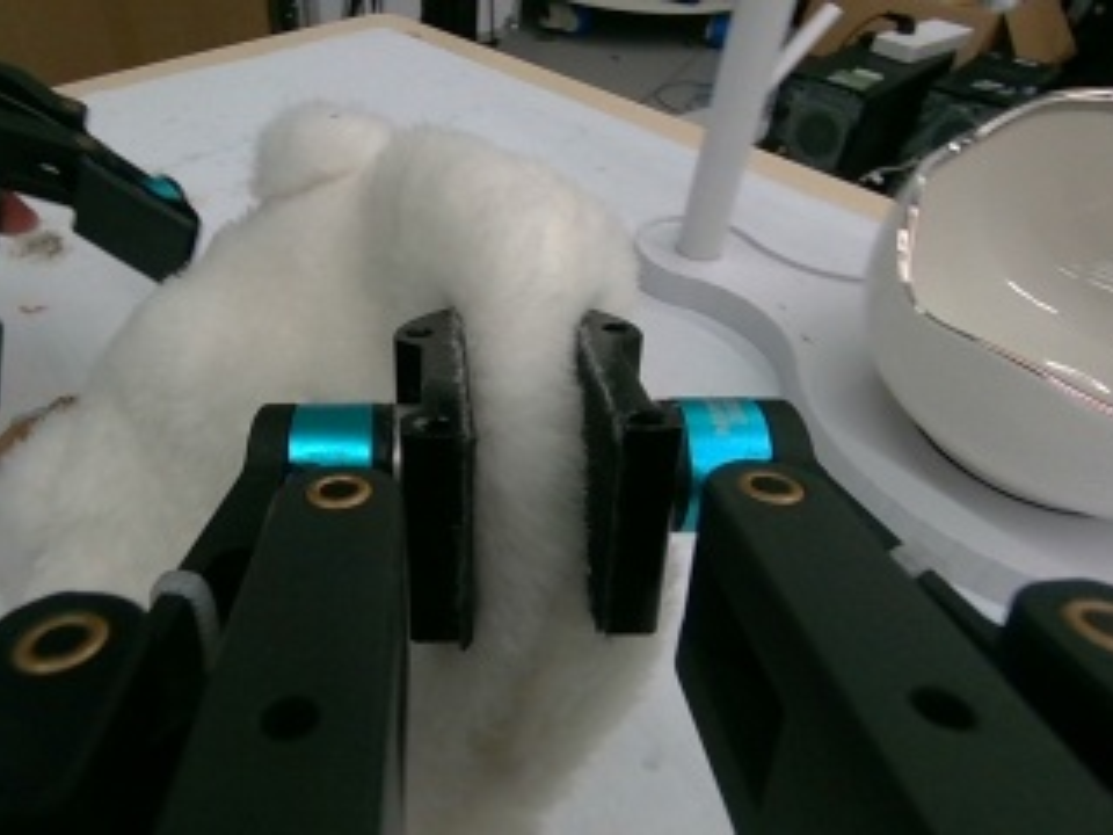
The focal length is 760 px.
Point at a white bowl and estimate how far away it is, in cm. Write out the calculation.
Position in the image: (1027, 287)
Edge pixels: (1029, 106), (1029, 499)
Apparent size = 499 − 106 = 393 px
Physical size ≈ 12.5 cm
Distance from the camera = focal length × physical size / apparent size = 760 × 12.5 / 393 = 24.2 cm
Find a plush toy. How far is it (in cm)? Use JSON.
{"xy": [321, 280], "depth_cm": 13.8}
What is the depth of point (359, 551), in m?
0.068
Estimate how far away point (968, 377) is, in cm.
20.6
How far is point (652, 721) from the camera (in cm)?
19.5
